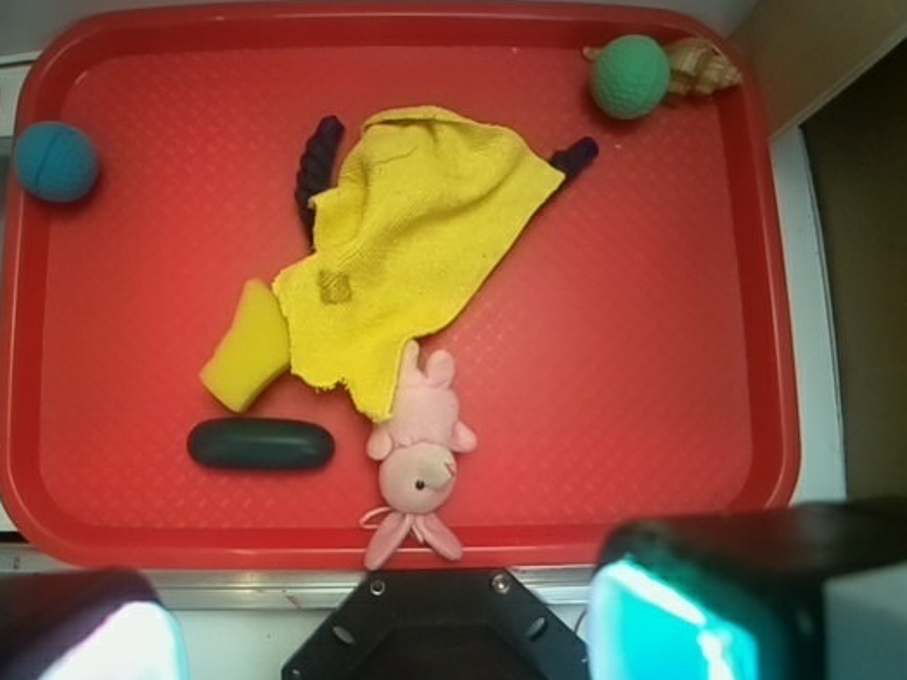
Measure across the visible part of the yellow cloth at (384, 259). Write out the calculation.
Actual size ≈ 15.4 cm
Opposite edges: (299, 376), (485, 124)
Size in the image = √((485 - 299)² + (376 - 124)²) = 313 px
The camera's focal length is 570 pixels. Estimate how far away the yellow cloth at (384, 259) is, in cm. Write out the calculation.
Distance = focal length · actual size / size in the image = 570 · 15.4 / 313 = 28.0 cm
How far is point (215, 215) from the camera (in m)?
0.313
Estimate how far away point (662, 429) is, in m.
0.304
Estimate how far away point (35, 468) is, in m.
0.293
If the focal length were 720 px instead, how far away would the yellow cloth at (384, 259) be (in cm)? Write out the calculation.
Distance = focal length · actual size / size in the image = 720 · 15.4 / 313 = 35.4 cm
